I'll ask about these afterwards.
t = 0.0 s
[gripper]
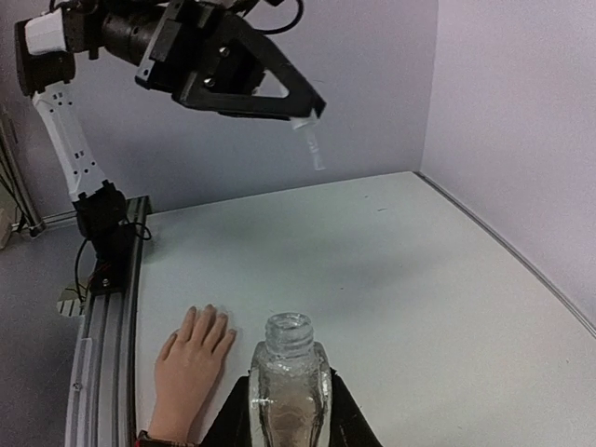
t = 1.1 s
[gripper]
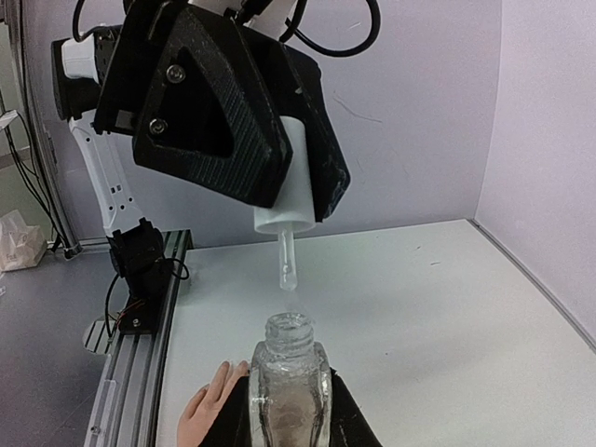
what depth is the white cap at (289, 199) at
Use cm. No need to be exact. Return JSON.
{"answer_cm": 8}
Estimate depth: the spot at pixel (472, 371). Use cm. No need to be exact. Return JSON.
{"answer_cm": 39}
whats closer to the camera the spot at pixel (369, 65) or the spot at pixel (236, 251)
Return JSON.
{"answer": "spot at pixel (369, 65)"}
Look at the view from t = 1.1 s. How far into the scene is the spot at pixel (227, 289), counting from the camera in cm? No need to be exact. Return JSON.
{"answer_cm": 58}
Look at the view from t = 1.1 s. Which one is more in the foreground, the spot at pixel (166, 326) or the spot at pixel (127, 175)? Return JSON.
{"answer": "spot at pixel (166, 326)"}
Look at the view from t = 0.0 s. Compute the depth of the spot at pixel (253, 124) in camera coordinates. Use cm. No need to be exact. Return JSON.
{"answer_cm": 70}
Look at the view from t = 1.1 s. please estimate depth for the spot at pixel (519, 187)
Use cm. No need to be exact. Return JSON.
{"answer_cm": 62}
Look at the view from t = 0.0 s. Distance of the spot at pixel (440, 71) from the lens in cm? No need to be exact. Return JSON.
{"answer_cm": 72}
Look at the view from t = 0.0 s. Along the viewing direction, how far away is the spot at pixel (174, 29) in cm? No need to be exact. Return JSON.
{"answer_cm": 16}
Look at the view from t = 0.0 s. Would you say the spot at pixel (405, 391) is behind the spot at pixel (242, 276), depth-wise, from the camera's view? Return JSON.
{"answer": false}
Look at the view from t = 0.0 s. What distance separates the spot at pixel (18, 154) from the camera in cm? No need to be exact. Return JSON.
{"answer_cm": 55}
